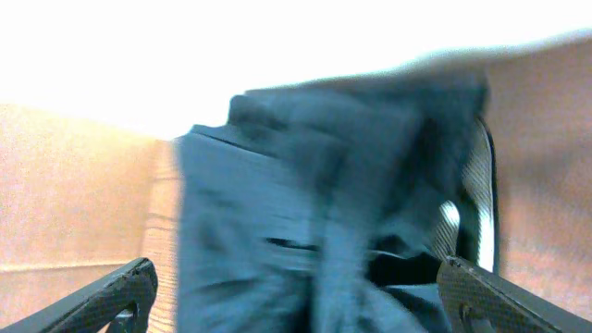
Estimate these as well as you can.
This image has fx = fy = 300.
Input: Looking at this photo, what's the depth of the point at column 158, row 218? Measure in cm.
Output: Roughly 49.4 cm
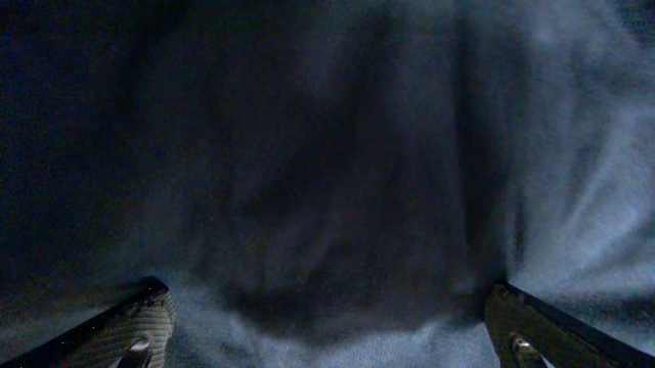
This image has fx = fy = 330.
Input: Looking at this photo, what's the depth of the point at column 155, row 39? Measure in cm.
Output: Roughly 9.3 cm
